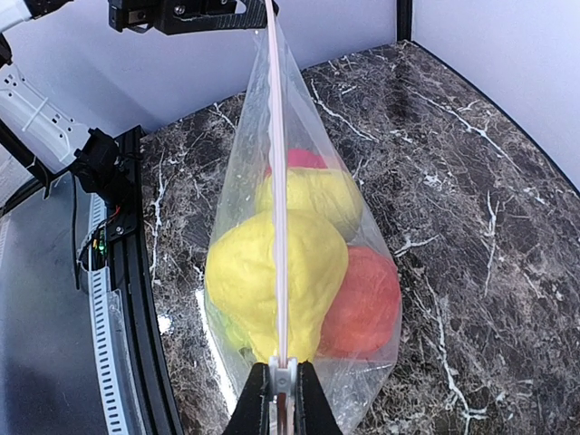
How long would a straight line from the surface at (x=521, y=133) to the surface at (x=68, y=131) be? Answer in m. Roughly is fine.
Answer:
0.78 m
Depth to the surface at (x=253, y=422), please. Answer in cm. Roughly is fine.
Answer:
6 cm
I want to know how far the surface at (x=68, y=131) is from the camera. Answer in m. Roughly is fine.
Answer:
0.39 m
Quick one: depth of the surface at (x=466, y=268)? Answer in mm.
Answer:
357 mm
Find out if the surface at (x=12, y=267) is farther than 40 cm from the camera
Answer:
yes
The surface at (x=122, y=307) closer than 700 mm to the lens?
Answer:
yes
